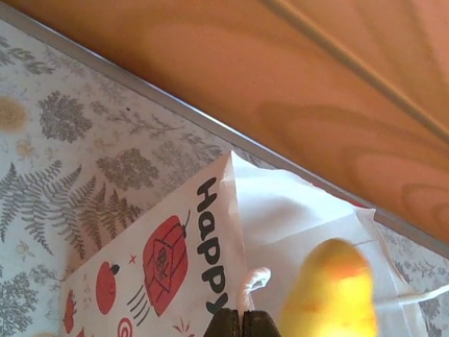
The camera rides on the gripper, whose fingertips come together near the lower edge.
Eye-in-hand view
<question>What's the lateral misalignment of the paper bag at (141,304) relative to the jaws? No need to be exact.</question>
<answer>To line the gripper up with the paper bag at (141,304), it needs to move 2 inches left.</answer>
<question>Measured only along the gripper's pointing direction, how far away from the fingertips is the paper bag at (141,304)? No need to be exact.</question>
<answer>The axial distance from the jaws to the paper bag at (141,304) is 4 inches.</answer>
